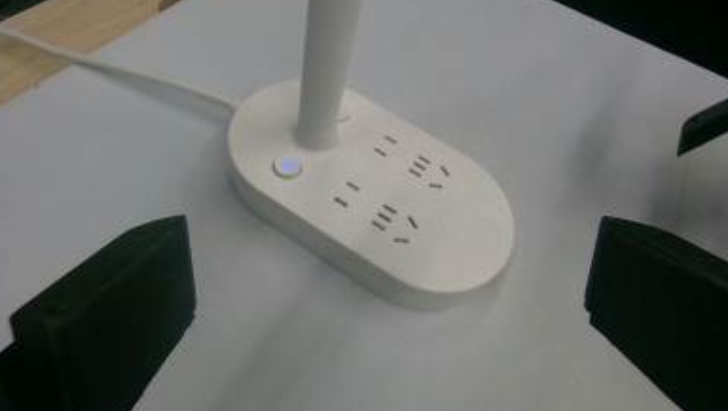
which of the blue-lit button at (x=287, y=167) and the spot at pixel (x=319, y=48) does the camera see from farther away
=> The blue-lit button at (x=287, y=167).
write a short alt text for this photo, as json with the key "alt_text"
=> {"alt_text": "a white oval base with power sockets and an upright post, sitting on a pale table between dark gripper fingers"}
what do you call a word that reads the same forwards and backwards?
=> a palindrome
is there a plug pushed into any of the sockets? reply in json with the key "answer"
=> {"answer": "no"}
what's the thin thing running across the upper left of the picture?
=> a white cable
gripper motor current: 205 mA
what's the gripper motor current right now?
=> 205 mA
